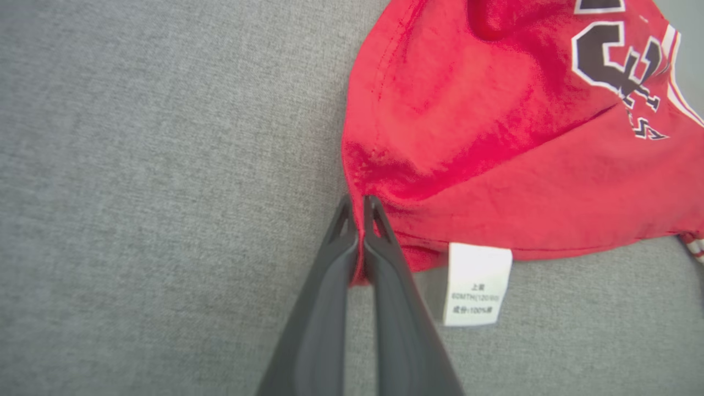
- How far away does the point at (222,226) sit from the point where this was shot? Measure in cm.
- approx. 10.0 centimeters
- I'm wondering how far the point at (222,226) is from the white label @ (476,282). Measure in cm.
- approx. 10.3 centimeters
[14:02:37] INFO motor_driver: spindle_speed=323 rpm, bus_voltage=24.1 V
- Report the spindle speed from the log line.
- 323 rpm
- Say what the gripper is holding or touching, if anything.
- The gripper is pinching the edge of a piece of red fabric.
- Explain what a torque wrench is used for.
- A torque wrench is used to tighten a nut or bolt to a specific torque.
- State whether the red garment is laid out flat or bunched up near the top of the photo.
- Bunched up
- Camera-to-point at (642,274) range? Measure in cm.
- approx. 16.0 centimeters
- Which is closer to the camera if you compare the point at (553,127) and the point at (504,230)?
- the point at (504,230)
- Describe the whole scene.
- A red garment with black and white printing and striped trim lies on a grey, fabric-like surface. A dark two-fingered gripper reaches in from the bottom of the view, and a small white tag sticks out from the garment's lower edge.
